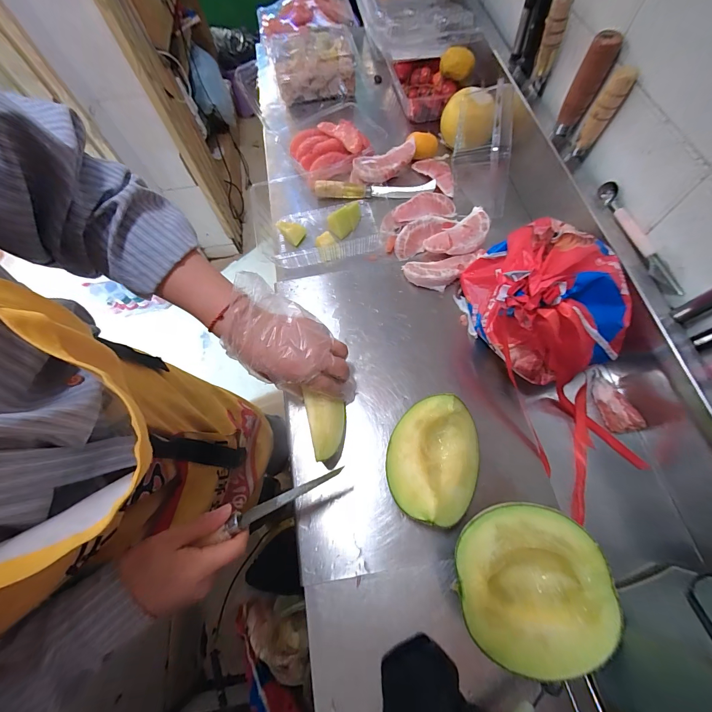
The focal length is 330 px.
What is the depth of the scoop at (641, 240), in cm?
38.9
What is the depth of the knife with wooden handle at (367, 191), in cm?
55.8
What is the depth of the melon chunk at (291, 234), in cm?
52.9
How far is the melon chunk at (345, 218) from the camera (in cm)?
52.5
